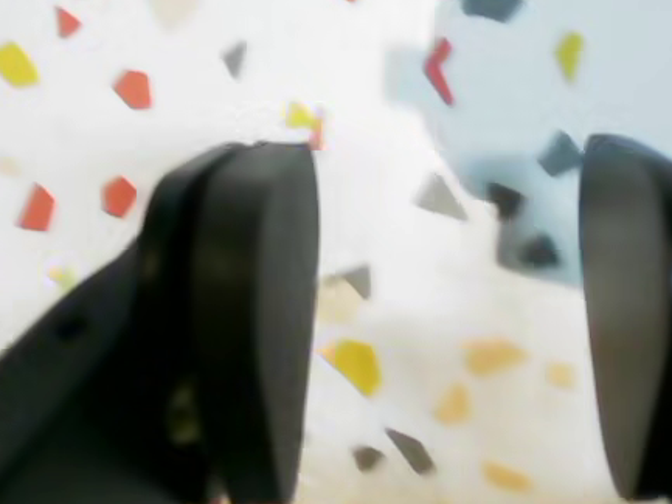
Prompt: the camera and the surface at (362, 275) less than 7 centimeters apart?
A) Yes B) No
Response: B

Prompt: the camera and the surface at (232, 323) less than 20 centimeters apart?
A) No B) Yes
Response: B

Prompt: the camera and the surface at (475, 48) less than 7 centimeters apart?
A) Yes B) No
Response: B

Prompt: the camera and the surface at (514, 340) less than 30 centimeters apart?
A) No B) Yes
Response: B

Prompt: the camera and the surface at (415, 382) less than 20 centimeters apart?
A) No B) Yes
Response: B

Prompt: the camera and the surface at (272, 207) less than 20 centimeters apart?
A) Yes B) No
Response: A

